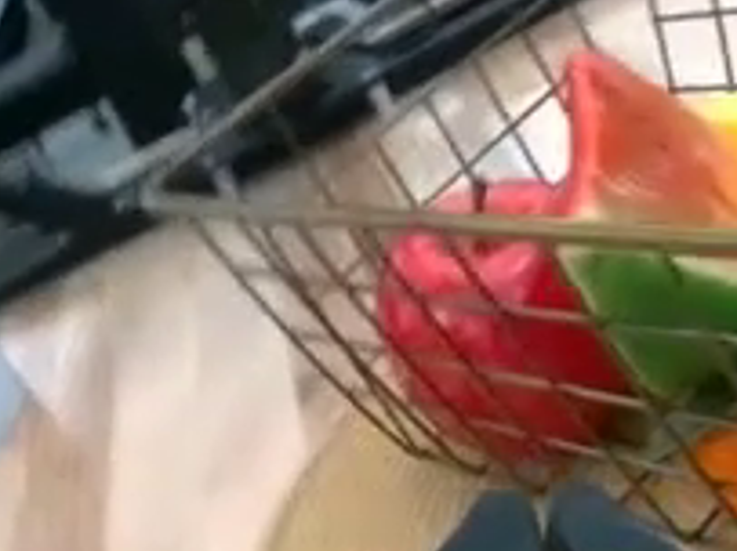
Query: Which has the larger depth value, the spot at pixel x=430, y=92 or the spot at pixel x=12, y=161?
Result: the spot at pixel x=12, y=161
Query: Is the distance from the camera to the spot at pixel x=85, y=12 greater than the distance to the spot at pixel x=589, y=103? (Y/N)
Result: Y
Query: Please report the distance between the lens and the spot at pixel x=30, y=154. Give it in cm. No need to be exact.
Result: 121 centimetres
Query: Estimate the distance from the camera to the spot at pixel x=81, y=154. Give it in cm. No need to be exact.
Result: 122 centimetres
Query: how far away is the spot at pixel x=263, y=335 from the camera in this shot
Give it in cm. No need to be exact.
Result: 55 centimetres
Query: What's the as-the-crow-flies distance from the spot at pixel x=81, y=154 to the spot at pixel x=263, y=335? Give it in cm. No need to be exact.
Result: 73 centimetres
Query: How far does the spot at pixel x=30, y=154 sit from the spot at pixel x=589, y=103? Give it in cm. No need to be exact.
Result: 97 centimetres
